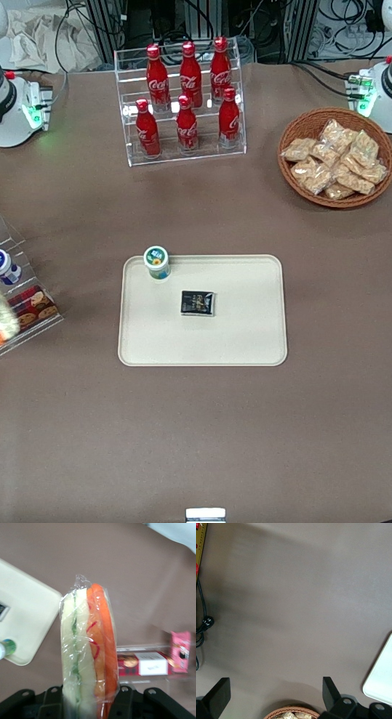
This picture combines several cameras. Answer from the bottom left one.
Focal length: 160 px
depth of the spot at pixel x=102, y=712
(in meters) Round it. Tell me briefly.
I'd estimate 0.10 m.
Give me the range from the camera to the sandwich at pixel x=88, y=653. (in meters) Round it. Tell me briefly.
Its depth is about 0.12 m.
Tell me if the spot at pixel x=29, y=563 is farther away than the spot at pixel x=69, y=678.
Yes
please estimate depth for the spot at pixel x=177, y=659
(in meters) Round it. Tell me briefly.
I'd say 0.45 m.
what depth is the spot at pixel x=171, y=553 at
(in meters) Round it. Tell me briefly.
Its depth is about 0.51 m.
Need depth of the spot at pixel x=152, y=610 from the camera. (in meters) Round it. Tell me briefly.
Estimated at 0.52 m.
